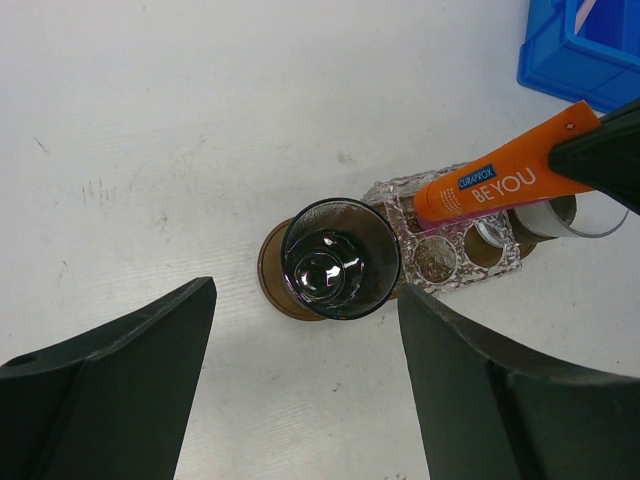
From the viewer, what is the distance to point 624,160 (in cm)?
15.3

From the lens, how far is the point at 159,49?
1.332ft

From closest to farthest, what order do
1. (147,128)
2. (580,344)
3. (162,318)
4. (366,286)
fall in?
(162,318) < (366,286) < (147,128) < (580,344)

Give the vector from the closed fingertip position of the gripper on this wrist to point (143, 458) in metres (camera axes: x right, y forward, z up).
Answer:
(-0.037, -0.056, -0.034)

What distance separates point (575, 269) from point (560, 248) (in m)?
0.03

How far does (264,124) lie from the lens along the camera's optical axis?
16.25 inches

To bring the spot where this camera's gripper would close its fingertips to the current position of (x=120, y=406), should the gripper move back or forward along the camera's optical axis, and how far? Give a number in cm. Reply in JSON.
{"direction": "back", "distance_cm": 6.7}

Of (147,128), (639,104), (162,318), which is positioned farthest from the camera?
(147,128)

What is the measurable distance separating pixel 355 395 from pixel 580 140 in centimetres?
29.8

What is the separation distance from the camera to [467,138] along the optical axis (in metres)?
0.46

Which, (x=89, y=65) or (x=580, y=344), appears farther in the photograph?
(x=580, y=344)

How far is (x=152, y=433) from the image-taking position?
9.8 cm

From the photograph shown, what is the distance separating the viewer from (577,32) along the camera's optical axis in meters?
0.48

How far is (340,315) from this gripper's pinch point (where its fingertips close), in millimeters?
112

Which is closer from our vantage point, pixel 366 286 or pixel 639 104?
pixel 639 104

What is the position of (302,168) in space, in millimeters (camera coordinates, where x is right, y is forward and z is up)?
(-16, 412, 79)

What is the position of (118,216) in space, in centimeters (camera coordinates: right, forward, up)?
(-18.9, 37.0, 2.6)

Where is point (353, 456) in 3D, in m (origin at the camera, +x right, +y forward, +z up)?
(0.034, 0.371, -0.201)

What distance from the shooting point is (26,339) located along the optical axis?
1.111 feet

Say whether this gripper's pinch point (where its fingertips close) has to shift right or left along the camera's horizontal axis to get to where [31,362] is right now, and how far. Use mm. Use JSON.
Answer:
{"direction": "left", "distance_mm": 49}

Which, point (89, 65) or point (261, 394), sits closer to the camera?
point (261, 394)

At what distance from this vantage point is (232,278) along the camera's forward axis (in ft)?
1.24

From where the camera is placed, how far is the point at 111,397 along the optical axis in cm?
7.9

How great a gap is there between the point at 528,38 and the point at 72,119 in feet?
1.75

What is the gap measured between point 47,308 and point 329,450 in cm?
28.7

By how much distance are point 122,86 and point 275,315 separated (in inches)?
10.87

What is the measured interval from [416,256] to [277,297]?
13.2 cm
